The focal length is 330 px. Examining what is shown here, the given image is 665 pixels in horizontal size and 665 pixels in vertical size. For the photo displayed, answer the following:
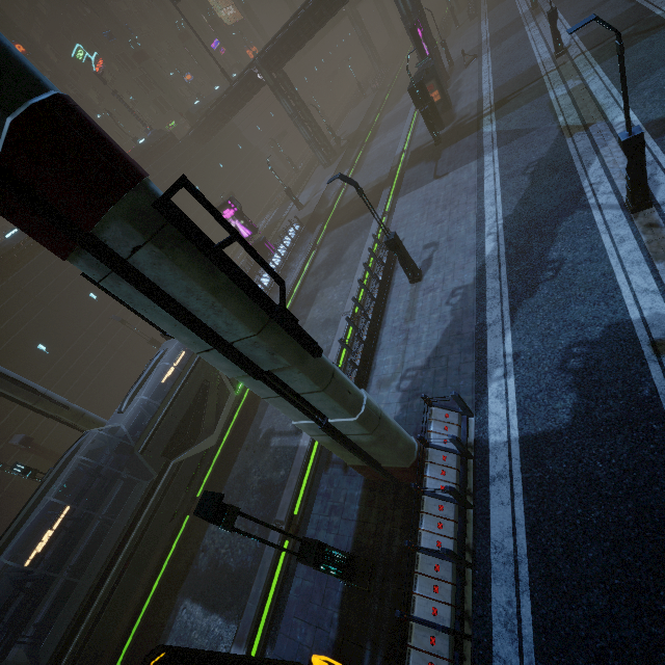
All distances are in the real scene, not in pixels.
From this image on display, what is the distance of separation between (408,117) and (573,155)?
24.0 meters

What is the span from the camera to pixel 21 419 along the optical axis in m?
23.7

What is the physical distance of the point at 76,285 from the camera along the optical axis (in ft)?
91.7

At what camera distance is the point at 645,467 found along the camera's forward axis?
6.62m

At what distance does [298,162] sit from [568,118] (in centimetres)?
4435

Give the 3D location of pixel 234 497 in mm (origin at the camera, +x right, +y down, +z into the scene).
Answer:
(-4367, 7325, 14789)

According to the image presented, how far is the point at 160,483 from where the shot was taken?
13531mm

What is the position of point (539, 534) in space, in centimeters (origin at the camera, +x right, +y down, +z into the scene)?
(432, 421, 693)

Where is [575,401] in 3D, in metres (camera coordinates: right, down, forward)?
(5.91, 1.68, 8.10)

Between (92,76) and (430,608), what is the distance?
223ft

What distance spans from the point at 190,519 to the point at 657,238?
20.3 m

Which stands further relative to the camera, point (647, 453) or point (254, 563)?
point (254, 563)

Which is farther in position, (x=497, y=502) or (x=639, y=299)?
(x=639, y=299)

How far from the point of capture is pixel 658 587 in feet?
18.4

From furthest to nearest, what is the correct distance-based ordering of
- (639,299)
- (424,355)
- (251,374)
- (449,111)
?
(449,111) > (424,355) > (639,299) > (251,374)

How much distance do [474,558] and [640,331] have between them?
677 cm

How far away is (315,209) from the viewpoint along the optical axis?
3180 centimetres

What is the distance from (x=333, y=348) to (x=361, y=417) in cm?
918

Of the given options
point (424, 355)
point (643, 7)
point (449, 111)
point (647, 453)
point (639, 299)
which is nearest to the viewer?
point (647, 453)

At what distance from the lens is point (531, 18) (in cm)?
2895

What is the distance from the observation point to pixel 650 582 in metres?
5.67

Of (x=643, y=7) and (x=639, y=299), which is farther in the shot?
(x=643, y=7)

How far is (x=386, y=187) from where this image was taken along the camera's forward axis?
82.7 feet
